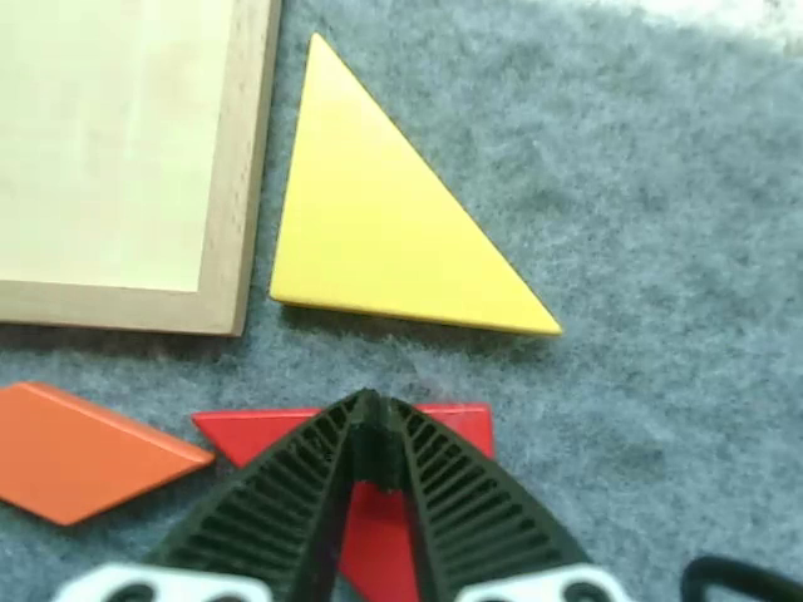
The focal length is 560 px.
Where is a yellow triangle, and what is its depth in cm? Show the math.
Position in the image: (378, 238)
Opposite edges: (291, 304), (439, 182)
Size in pixels = √((439 - 291)² + (304 - 182)²) = 192 px
Physical size ≈ 4.5 cm
Depth = focal length · physical size / size in pixels = 560 · 4.5 / 192 = 13.1 cm
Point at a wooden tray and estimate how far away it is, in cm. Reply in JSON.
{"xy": [134, 103], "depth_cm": 14.3}
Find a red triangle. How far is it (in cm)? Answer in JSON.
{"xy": [378, 558], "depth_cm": 12.1}
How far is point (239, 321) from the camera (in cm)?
13.3
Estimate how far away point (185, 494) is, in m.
0.133
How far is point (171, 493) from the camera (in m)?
0.133
